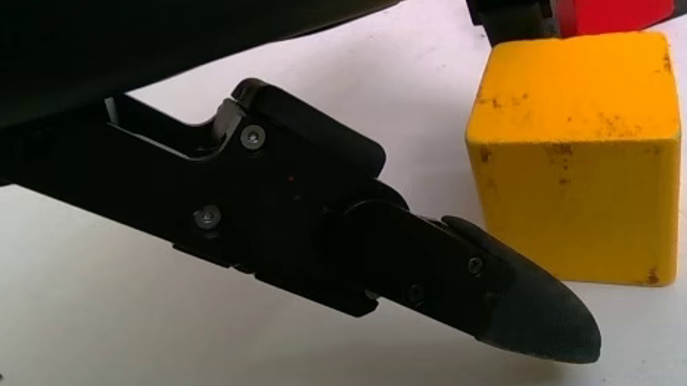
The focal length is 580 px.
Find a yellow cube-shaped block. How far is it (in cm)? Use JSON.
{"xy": [574, 130], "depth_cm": 12.4}
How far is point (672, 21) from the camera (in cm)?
24.5
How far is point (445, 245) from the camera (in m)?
0.10
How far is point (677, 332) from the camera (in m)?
0.14
